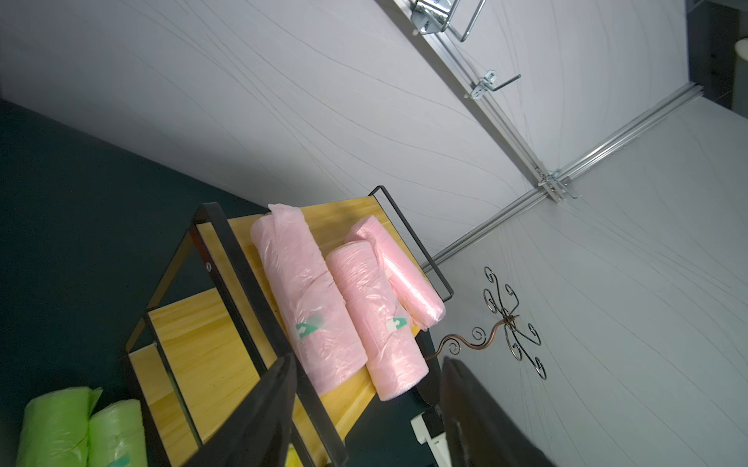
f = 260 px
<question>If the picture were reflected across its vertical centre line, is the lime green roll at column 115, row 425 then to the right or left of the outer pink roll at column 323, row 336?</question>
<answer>right</answer>
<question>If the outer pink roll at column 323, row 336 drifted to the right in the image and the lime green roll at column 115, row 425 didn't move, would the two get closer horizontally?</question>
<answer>no</answer>
